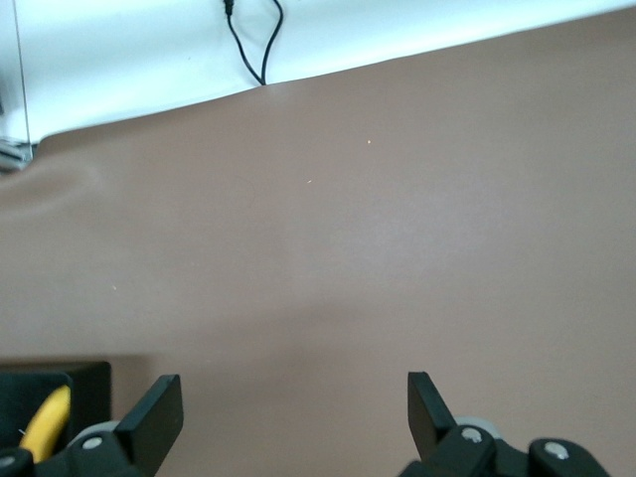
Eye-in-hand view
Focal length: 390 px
Estimate depth: the point at (259,96).
Answer:
63.1 centimetres
Depth reading at the point at (377,216)?
Answer:
59.9 centimetres
how far away is the point at (156,414) from the camera in this shot
Answer:
12.6 centimetres
whats closer to the camera the point at (120,430) or the point at (248,114)
Answer:
The point at (120,430)
Say whether the point at (90,41) is located less than 39 centimetres from the camera that shot this.
Answer:
No
The point at (385,123) is how far from the camera?
Answer:
60.7 centimetres
